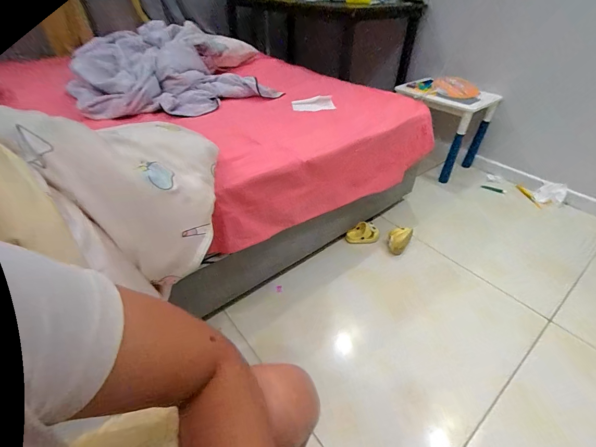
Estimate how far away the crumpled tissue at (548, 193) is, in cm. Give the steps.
Edge pixels: (532, 192), (567, 192)
True size: about 17.0 cm
Size in the image = 567 - 532 = 35 px
Focal length: about 310 px
Distance = focal length * true size / size in the image = 310 * 17.0 / 35 = 150.6 cm
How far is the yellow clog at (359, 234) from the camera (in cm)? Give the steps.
Edge pixels: (345, 233), (379, 232)
True size: about 13.7 cm
Size in the image = sqrt((379 - 345)^2 + (233 - 232)^2) = 34 px
Distance = focal length * true size / size in the image = 310 * 13.7 / 34 = 124.9 cm
